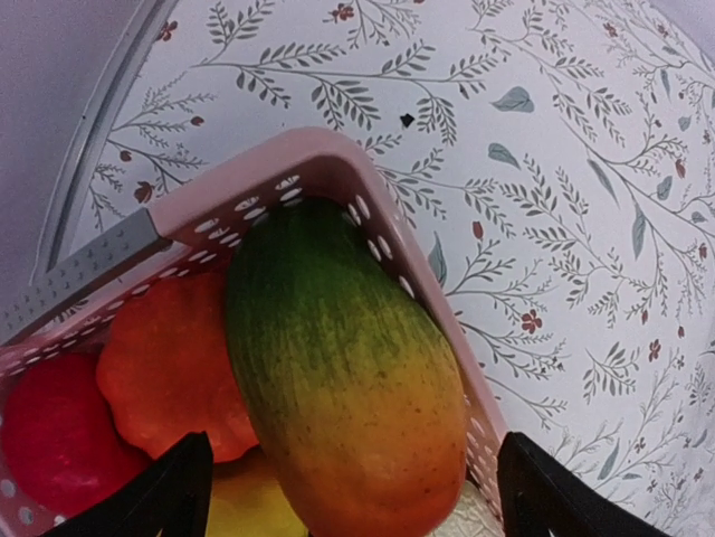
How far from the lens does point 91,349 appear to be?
0.141m

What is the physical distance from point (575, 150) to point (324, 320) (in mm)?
212

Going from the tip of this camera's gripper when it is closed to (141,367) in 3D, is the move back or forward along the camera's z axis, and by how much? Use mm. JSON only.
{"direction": "forward", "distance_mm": 26}

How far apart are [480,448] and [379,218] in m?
0.096

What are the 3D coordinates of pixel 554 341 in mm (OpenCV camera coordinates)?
(123, 48, 208)

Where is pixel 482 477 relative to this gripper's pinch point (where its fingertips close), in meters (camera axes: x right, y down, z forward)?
(0.059, 0.047, 0.057)

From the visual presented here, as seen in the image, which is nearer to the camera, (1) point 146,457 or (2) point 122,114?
(1) point 146,457

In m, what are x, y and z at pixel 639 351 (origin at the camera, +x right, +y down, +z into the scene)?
(0.209, 0.064, 0.219)

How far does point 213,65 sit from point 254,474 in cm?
20.6

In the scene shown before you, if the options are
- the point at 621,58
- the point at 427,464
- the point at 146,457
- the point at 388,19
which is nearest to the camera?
the point at 427,464

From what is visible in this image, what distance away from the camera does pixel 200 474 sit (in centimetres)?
8.5

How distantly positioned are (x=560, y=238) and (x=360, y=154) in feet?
0.530

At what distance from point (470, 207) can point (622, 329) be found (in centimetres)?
14.5

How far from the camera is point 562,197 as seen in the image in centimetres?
21.0

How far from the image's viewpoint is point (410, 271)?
0.111 m

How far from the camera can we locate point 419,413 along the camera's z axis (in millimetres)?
84

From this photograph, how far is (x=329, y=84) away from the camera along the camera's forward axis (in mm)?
193

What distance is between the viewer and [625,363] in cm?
21.7

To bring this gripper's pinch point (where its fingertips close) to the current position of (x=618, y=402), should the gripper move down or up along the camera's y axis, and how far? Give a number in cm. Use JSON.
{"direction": "down", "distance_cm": 4.8}

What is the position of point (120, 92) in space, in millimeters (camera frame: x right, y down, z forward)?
(-141, -103, 185)

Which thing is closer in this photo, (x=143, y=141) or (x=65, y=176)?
(x=143, y=141)

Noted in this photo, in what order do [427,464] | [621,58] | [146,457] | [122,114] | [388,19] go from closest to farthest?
[427,464], [146,457], [122,114], [388,19], [621,58]

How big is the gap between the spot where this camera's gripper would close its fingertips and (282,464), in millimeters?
20

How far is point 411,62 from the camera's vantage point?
199 millimetres

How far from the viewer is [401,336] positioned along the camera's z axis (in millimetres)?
94

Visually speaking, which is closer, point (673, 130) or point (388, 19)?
point (388, 19)

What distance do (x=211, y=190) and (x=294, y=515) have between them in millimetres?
129
